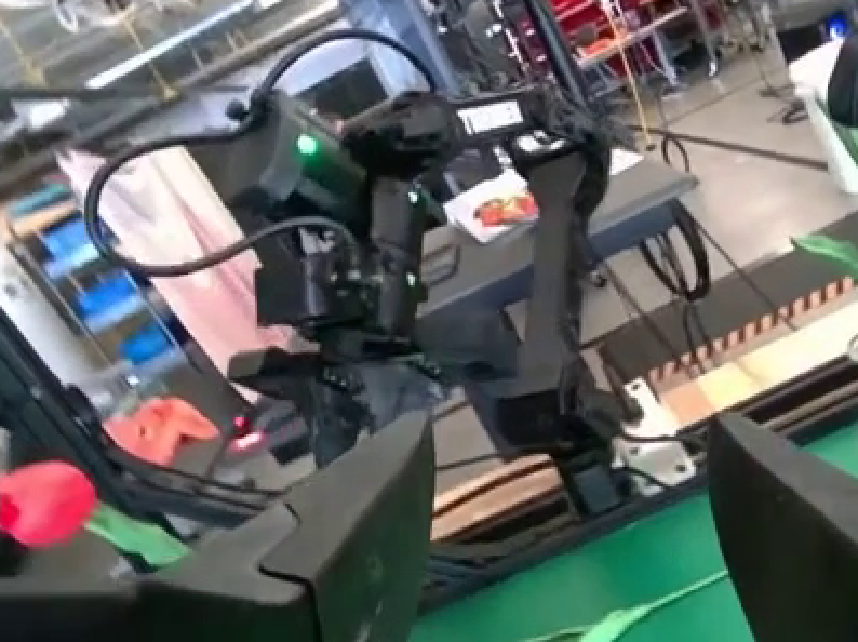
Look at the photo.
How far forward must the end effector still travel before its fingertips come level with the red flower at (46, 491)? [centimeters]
22.7
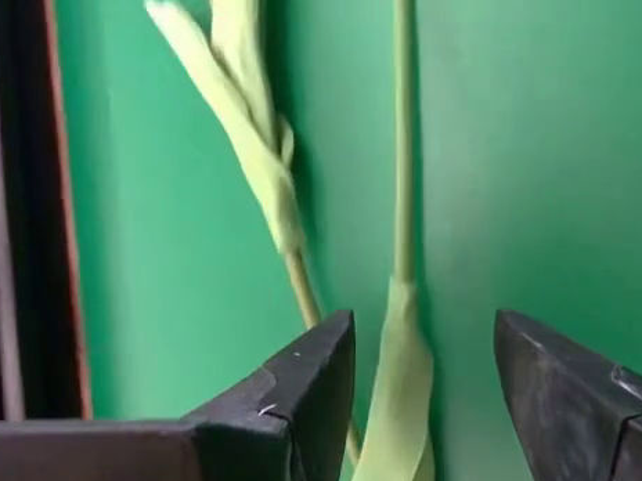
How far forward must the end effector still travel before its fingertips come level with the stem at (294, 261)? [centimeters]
1.9
